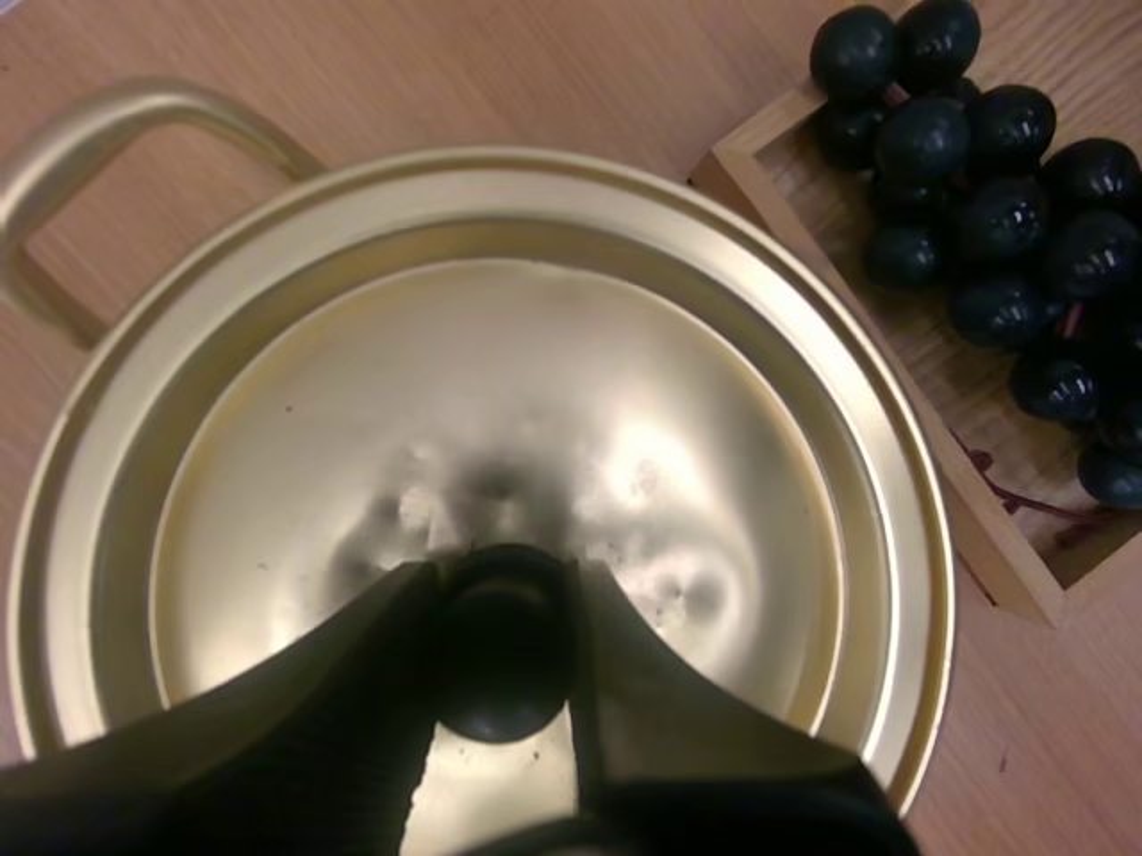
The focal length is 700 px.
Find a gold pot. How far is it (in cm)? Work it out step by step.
Location: (441, 352)
Endpoints: (61, 415), (932, 472)
Size in pixels = √((932 − 61)² + (472 − 415)²) = 873 px
Physical size ≈ 15.7 cm
Depth = focal length × physical size ÷ size in pixels = 700 × 15.7 ÷ 873 = 12.6 cm
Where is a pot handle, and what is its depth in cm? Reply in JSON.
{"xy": [77, 143], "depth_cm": 10.3}
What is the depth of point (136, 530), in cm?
12.5
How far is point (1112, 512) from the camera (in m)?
0.198
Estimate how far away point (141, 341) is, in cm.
11.9
